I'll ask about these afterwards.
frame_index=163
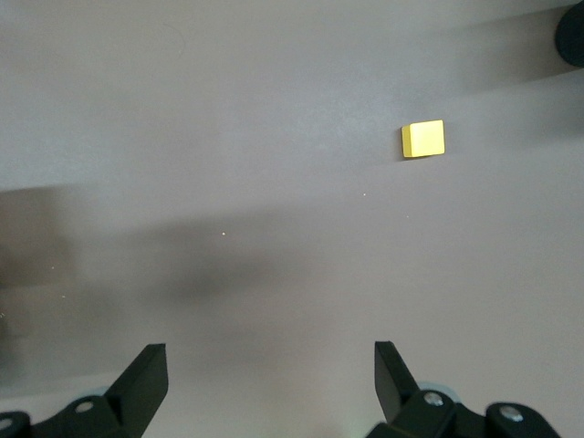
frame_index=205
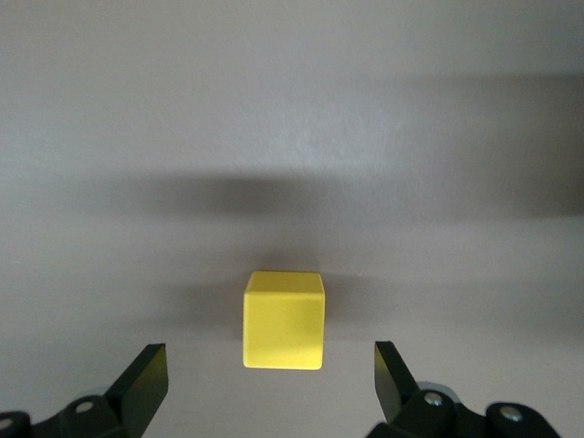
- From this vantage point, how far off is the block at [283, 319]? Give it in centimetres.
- 21.9 cm
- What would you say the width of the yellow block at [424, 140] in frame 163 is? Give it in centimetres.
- 6.2 cm
